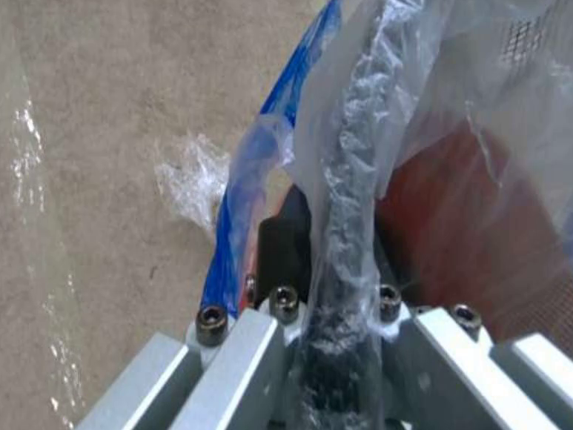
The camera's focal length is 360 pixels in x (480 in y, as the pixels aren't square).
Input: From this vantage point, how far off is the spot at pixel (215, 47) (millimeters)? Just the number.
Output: 603
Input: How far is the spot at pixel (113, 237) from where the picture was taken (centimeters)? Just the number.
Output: 44.3
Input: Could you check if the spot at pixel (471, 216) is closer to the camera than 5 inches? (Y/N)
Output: N
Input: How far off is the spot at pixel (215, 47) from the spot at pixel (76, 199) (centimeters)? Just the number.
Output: 29.0
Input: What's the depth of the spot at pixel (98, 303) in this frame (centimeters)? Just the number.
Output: 41.3
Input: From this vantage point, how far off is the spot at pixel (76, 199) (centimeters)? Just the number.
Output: 44.3
